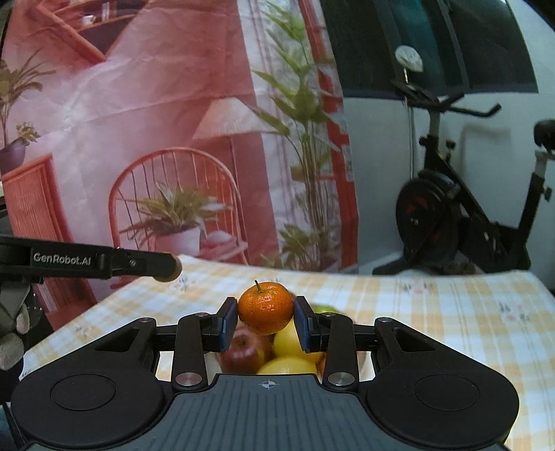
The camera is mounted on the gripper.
<question>In this picture, how far from the camera is the point at (135,155)?</question>
<answer>0.634 m</answer>
<question>In this picture, how far from the camera is the point at (63,318)?</question>
<answer>0.608 m</answer>
<question>In this picture, how far from the camera is the point at (266,305)?</question>
<answer>0.133 m</answer>
<question>In this picture, how far from the camera is the point at (63,284)?</question>
<answer>0.597 m</answer>
<question>In this picture, how far from the camera is the point at (257,195)?</question>
<answer>0.838 m</answer>
<question>In this picture, how far from the camera is the point at (461,164)?</question>
<answer>1.066 m</answer>
<question>What's the z-distance of the point at (356,116) from the camera?</question>
<answer>1.263 m</answer>
